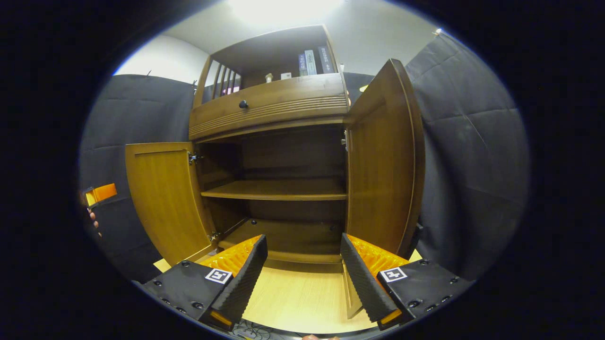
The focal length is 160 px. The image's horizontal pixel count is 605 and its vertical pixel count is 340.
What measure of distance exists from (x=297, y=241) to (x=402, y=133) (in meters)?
0.673

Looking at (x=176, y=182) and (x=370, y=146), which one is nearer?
(x=370, y=146)

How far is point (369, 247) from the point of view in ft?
0.356

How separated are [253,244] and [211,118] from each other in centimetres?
49.9

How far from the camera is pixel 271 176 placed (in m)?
0.815

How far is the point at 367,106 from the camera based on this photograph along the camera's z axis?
0.177 meters

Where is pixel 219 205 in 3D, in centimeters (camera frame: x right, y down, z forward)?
(-40.9, 17.8, 64.7)

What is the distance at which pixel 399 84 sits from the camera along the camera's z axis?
0.276ft

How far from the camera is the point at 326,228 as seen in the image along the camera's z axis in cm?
75.1

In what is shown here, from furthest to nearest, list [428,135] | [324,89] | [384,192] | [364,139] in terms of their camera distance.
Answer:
[428,135]
[324,89]
[364,139]
[384,192]

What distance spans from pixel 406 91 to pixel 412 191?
0.294 feet

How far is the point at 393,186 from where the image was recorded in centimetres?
13.4

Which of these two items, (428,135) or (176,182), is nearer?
(176,182)

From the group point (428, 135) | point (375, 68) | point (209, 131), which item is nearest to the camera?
point (209, 131)

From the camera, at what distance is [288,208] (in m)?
0.865

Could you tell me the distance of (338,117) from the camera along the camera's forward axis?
1.136 feet

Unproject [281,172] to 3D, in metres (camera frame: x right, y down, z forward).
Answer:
(-0.114, -0.008, 0.800)

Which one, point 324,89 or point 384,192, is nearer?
point 384,192

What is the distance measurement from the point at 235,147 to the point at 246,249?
0.779 metres

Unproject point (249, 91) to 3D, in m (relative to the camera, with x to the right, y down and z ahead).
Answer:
(-0.167, -0.288, 0.385)

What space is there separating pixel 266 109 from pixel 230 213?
0.631 metres

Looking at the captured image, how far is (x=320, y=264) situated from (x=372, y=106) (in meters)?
0.661

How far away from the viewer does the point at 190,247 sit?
41.5 centimetres
